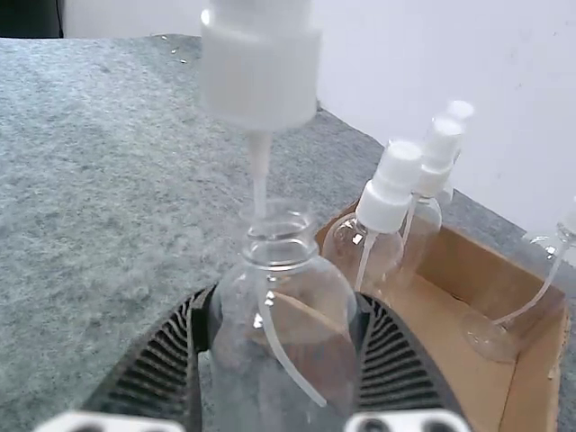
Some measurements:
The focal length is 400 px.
Distance to the cardboard box at pixel (451, 310) exceeds distance to the bottle at pixel (278, 301) by how much?
Answer: 8.1 inches.
Compared to point (454, 312), how much farther from the lens is point (198, 154)?
Answer: 3.3 inches.
Estimate depth: point (320, 160).
Answer: 17.8 inches.
Can you estimate how far the bottle at pixel (278, 301) is from the cardboard box at pixel (451, 310)?
Answer: 9.7 inches.
Let me know the depth of point (21, 131).
Answer: 13.9 inches.
Camera distance of point (489, 351)?
Answer: 11.2 inches.
what is distance between point (454, 312) and point (391, 213)
Answer: 6.4 inches.
